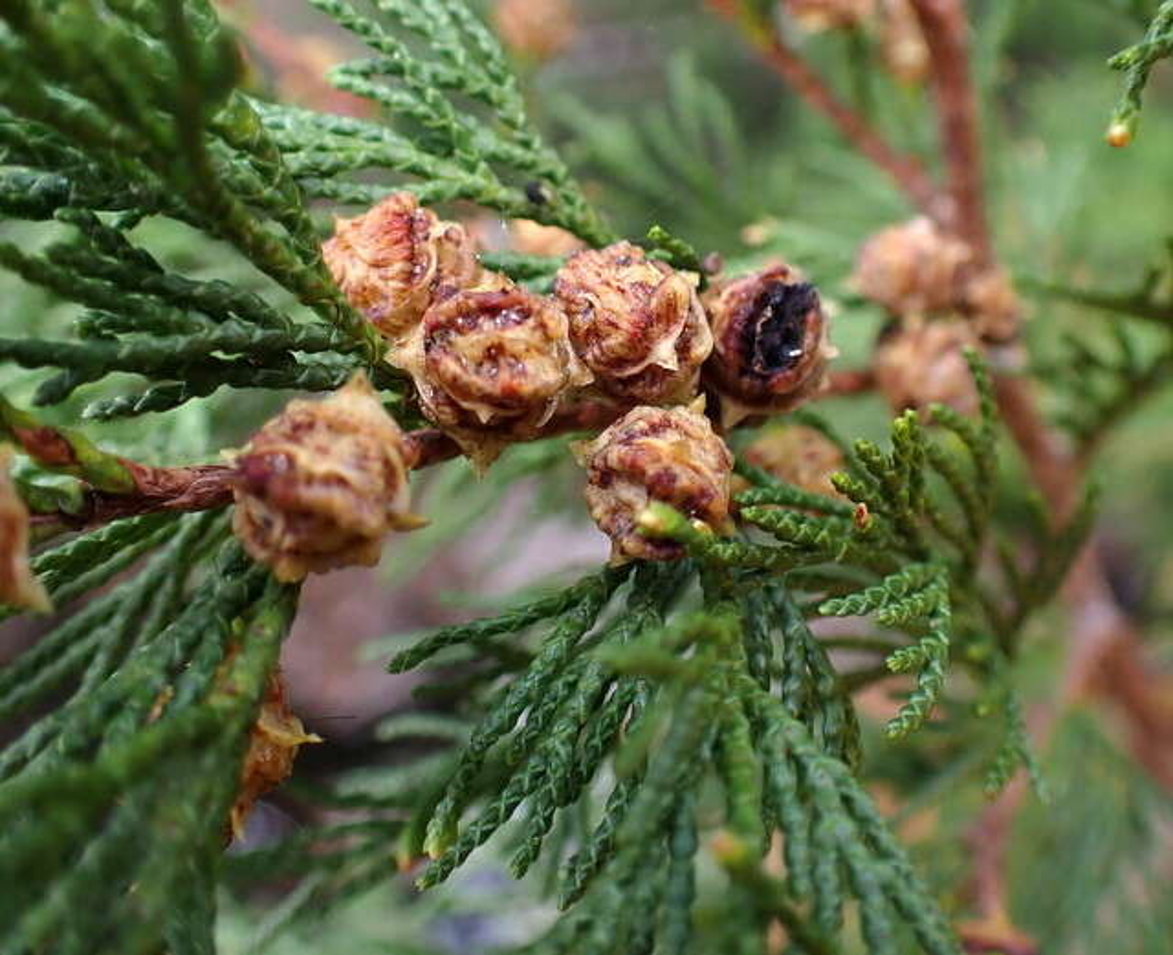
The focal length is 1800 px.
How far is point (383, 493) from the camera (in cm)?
9.2
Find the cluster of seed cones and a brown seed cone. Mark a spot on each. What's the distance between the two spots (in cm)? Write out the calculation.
Cluster of seed cones: at (526, 385), depth ≈ 9.7 cm
Brown seed cone: at (323, 484), depth ≈ 9.0 cm
Offset in the image plane ≈ 1.1 cm
Depth offset = 9.7 − 9.0 = 0.7 cm
Distance = √(offset in the image plane² + depth offset²) = √(1.1² + 0.7²) = 1.3 cm
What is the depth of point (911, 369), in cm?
13.6
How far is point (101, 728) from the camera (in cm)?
9.1
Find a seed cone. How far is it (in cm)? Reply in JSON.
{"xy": [492, 365], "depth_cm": 9.7}
